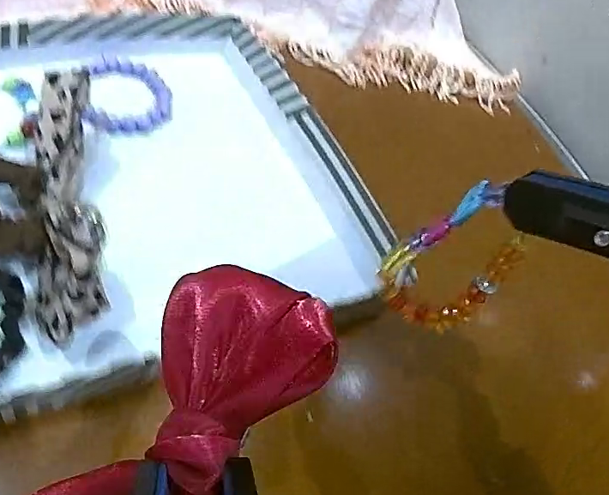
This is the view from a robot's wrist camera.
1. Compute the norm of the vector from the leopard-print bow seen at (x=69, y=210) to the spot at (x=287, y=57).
Around 25.2 cm
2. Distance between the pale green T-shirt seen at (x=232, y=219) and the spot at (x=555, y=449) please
Not in view
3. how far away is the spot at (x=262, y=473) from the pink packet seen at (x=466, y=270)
Pink packet not found
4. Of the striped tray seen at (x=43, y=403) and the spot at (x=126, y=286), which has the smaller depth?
The striped tray seen at (x=43, y=403)
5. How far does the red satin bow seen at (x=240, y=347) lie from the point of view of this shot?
Around 12.5 cm
